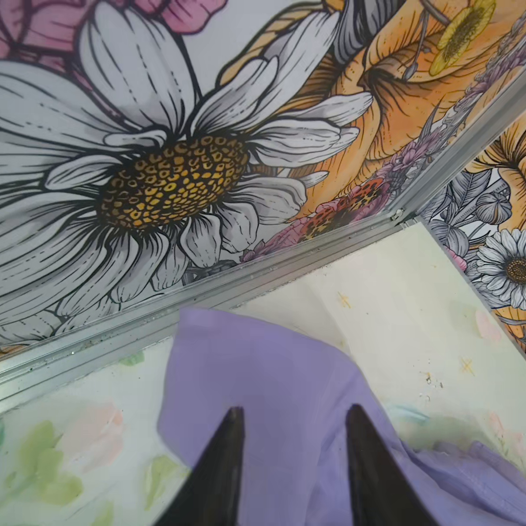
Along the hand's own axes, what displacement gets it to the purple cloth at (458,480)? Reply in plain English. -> That's 0.153 m to the right, 0.212 m down and 0.096 m forward.
